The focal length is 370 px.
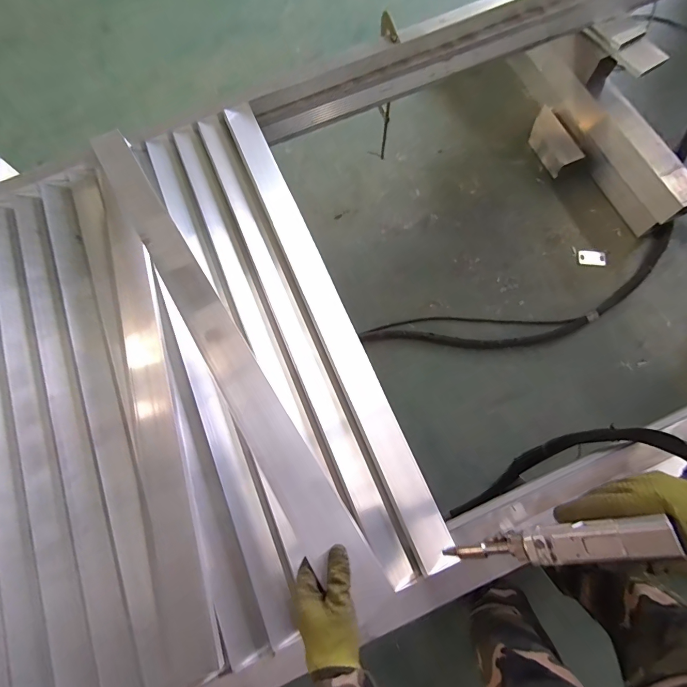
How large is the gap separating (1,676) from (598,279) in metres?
1.824

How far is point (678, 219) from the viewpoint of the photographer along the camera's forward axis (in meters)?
1.284

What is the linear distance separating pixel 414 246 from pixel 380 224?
16.7cm

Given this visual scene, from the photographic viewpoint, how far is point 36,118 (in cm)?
173.4

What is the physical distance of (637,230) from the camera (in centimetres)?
132.7

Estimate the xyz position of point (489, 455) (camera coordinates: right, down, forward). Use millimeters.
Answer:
(449, 344, 1135)

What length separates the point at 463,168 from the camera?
143.2 cm

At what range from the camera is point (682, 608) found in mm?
570

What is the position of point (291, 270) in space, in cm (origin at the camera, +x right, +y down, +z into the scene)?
(-12.7, -17.6, 89.4)

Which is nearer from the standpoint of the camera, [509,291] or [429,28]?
[429,28]

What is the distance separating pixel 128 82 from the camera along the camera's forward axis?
1.665 meters

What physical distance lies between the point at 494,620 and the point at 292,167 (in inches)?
61.22

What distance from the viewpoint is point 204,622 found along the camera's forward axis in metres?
0.659

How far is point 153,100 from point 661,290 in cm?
213.5

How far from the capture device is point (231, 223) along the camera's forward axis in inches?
36.71

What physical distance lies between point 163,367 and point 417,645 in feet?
3.174

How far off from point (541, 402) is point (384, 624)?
0.837 meters

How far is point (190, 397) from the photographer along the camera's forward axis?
0.806m

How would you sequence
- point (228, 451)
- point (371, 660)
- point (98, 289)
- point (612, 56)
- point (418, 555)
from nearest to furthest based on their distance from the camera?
point (418, 555) → point (228, 451) → point (98, 289) → point (371, 660) → point (612, 56)

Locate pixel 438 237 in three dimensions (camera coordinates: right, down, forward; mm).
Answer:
(351, -390, 1362)

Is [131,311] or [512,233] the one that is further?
[512,233]

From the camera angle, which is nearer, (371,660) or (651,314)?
(371,660)

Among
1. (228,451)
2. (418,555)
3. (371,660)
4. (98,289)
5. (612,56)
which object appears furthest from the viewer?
(612,56)
